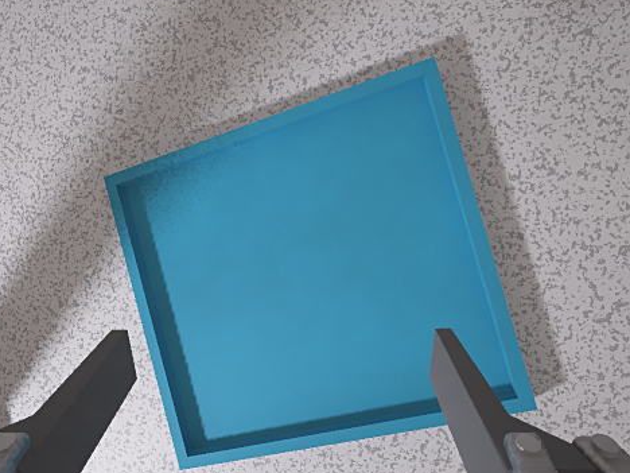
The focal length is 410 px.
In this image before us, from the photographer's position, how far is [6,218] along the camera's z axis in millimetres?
271

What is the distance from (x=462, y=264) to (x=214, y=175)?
14.7 centimetres

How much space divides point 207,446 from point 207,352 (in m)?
0.057

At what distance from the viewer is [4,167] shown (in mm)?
271

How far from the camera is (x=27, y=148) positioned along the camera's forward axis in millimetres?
267

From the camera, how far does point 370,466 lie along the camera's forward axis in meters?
0.224

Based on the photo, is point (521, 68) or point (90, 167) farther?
point (90, 167)

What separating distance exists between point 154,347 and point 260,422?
77mm

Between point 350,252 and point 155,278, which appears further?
point 155,278

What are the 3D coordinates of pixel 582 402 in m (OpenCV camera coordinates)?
(0.133, 0.083, 0.203)

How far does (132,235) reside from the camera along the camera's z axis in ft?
0.797

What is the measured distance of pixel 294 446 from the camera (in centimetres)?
22.1

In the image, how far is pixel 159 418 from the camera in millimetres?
250

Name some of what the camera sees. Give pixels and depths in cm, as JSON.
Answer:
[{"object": "tray", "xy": [314, 274], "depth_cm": 22.6}]

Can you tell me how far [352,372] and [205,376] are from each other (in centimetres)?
8.8

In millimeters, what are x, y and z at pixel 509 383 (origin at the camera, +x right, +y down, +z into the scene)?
(99, 75, 207)

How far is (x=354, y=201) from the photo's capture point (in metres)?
0.221

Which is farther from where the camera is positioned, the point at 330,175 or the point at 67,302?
the point at 67,302
